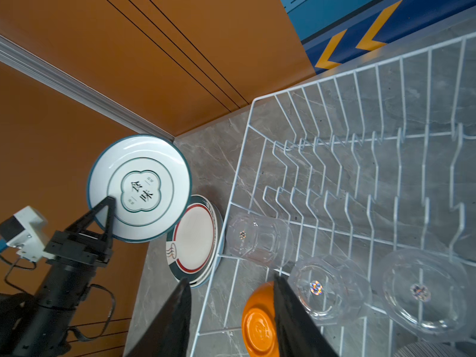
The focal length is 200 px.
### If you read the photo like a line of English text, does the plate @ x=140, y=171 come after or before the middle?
before

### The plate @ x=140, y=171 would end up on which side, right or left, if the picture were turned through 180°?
right

